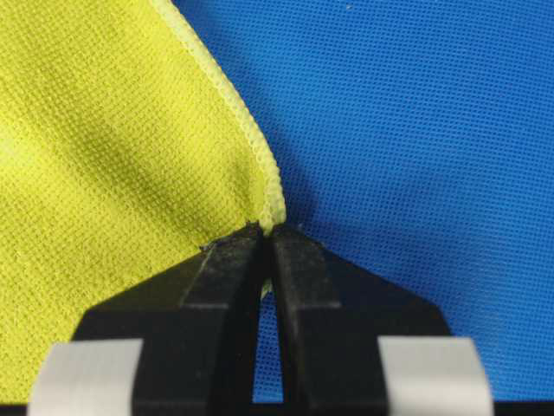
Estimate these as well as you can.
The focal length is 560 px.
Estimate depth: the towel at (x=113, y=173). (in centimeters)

It's roughly 17 cm from the lens.

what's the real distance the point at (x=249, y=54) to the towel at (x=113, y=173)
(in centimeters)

Approximately 5 cm.

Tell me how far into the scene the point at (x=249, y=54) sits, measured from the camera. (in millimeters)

The depth is 162 mm.

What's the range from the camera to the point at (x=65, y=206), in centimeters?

About 17 cm.

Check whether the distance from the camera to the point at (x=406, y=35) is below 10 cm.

no

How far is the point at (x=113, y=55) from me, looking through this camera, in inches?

I'd estimate 7 in.

